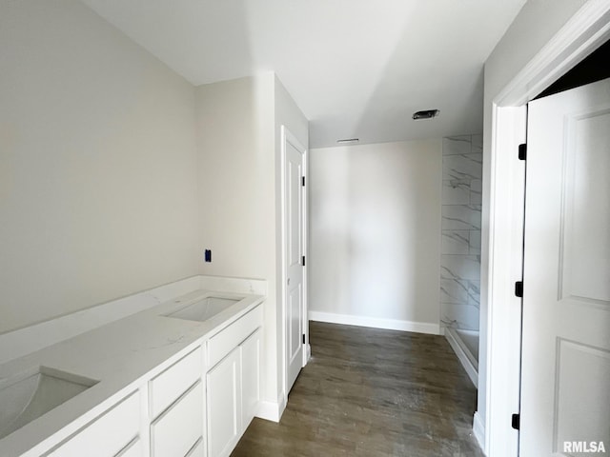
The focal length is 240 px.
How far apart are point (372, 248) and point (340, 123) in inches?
66.2

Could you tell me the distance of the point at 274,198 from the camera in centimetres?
172

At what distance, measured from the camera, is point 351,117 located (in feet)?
7.91

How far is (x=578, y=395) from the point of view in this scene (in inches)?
45.4

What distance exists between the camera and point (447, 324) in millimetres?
3043

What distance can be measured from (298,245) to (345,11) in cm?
168

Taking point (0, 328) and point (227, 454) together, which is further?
point (227, 454)

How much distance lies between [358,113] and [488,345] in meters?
2.13

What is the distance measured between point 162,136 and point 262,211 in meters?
0.86

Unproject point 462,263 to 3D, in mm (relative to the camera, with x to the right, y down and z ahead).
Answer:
(1997, 440, 2994)

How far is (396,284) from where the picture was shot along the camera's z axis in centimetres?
321

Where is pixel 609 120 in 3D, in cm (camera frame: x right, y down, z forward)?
(139, -49, 108)

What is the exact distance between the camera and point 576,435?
3.79 feet

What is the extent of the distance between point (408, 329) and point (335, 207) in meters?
1.94

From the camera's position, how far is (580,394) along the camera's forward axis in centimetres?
115

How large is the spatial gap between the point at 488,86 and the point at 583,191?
0.85 metres

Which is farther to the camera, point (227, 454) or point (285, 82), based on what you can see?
point (285, 82)

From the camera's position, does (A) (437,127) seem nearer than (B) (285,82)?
No

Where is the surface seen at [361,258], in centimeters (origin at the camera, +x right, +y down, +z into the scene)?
(80, 42, 333)

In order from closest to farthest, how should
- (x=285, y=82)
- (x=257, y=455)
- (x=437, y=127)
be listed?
(x=257, y=455) → (x=285, y=82) → (x=437, y=127)

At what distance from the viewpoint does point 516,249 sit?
1.40 metres

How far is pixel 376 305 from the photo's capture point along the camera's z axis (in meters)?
3.29

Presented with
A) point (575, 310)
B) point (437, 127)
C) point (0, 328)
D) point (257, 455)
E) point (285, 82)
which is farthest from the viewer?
point (437, 127)
